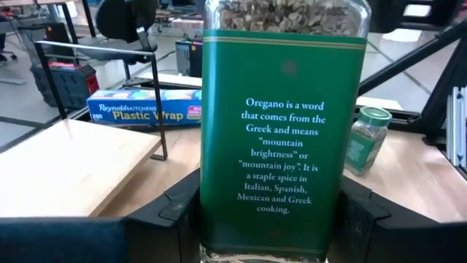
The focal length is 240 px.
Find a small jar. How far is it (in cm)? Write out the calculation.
Location: (368, 132)
Edge pixels: (350, 171), (379, 108)
Size in pixels = √((379 - 350)² + (171 - 108)²) = 69 px
Actual size ≈ 11.0 cm
Distance from the camera = focal length · actual size / size in pixels = 240 · 11.0 / 69 = 38.3 cm
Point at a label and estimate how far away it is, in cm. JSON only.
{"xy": [281, 77], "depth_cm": 6.3}
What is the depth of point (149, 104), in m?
0.48
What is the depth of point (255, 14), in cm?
6.2
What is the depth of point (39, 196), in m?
0.27
